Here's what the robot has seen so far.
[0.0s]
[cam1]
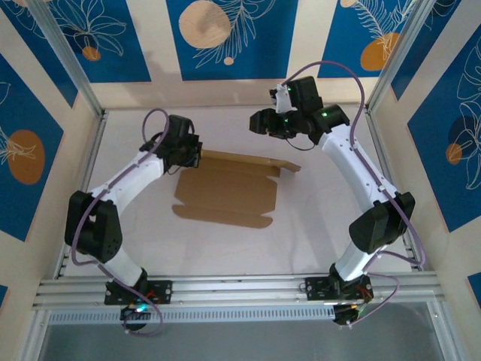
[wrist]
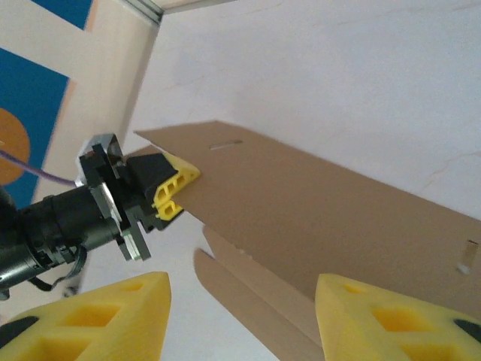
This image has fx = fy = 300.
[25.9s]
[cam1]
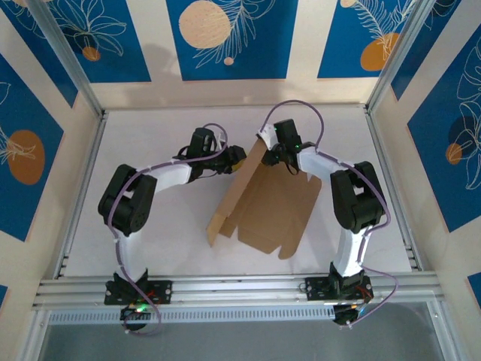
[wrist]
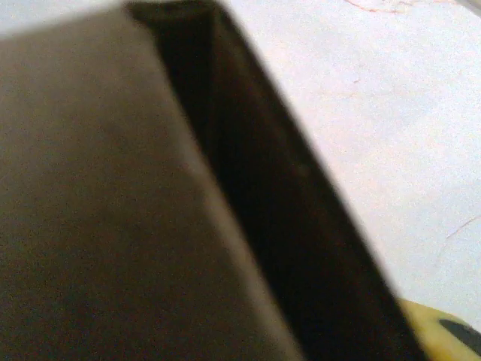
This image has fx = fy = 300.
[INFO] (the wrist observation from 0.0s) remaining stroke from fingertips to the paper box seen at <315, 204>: 15.6 cm.
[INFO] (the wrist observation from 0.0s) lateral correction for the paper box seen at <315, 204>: Right 6.5 cm.
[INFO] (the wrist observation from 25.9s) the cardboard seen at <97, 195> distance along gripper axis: 7.5 cm.
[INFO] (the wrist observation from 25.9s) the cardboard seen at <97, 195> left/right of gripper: Left.
